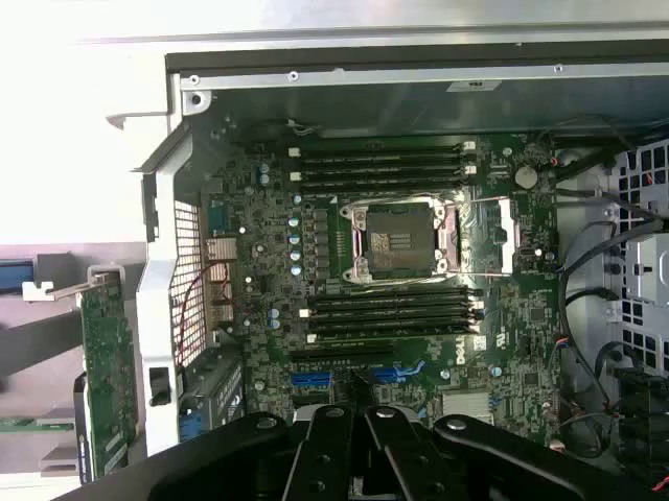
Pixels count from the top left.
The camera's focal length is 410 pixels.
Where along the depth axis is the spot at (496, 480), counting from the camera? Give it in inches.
3.6 in
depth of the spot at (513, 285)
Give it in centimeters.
36.4 cm
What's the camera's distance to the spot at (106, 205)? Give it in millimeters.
371 mm
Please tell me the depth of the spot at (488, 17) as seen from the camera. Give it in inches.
8.4 in
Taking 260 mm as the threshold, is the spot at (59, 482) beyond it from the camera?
yes
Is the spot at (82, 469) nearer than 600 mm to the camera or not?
yes
